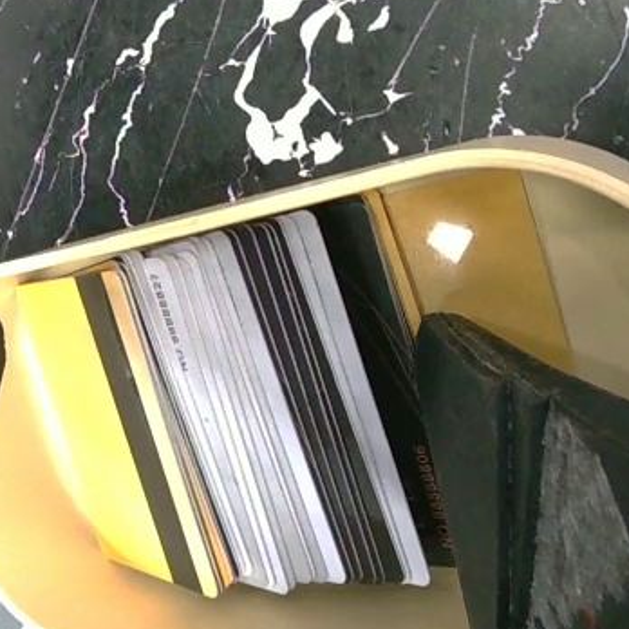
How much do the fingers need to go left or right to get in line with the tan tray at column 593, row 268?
7.4 centimeters right, more or less.

